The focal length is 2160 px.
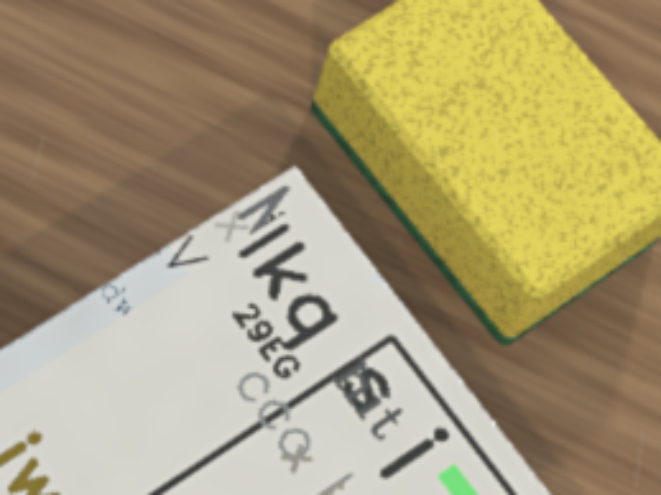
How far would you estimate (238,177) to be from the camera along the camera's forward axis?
598 mm

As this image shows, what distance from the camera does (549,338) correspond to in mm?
594

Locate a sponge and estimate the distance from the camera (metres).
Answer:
[498,144], 0.569 metres

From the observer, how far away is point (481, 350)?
59.0cm

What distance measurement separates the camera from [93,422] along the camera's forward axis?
51.0cm

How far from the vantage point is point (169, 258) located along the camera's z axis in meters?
0.529

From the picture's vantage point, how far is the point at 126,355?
0.518m

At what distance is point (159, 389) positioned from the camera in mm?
516

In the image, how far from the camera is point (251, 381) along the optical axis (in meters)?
0.520
